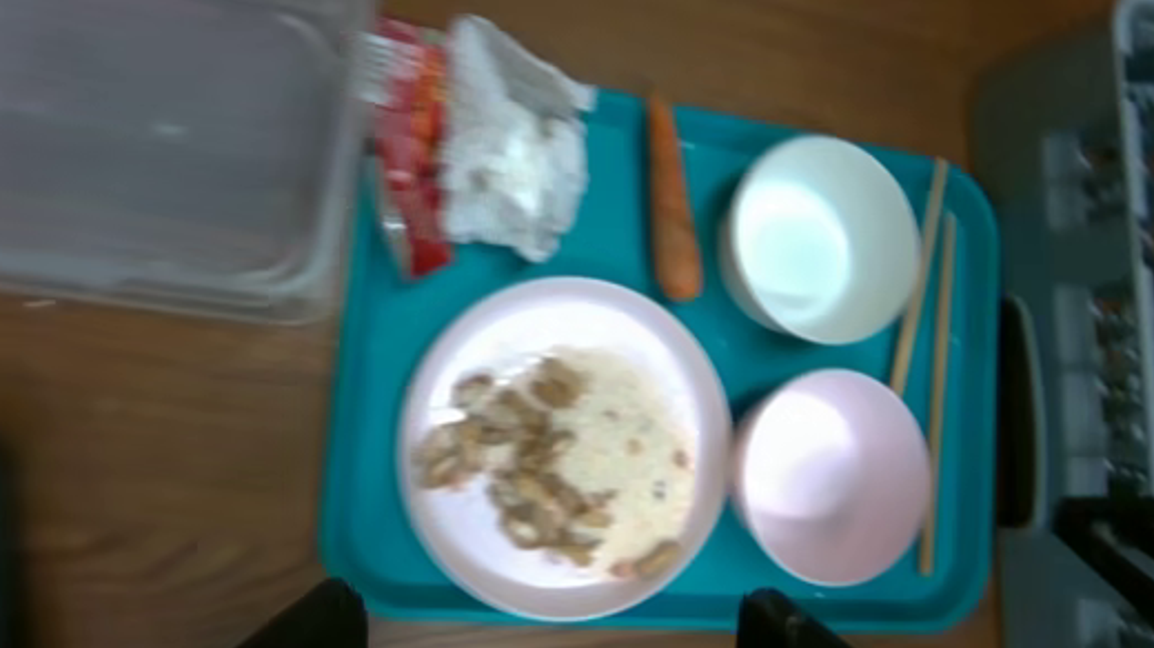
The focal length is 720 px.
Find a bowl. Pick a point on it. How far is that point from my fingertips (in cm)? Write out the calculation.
Where the fingertips would meet: pixel (546, 616), depth ≈ 9.5 cm
Bowl: pixel (822, 245), depth ≈ 44.7 cm
Forward = object depth − fingertip depth = 44.7 − 9.5 = 35.2 cm
Right of the fingertips ≈ 16.7 cm
Down from the fingertips ≈ -10.6 cm
Total distance = √(forward² + right² + down²) = √(35.2² + 16.7² + (-10.6)²) = 40.4 cm
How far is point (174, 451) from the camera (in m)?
0.36
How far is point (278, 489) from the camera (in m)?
0.38
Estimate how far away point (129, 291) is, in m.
0.36
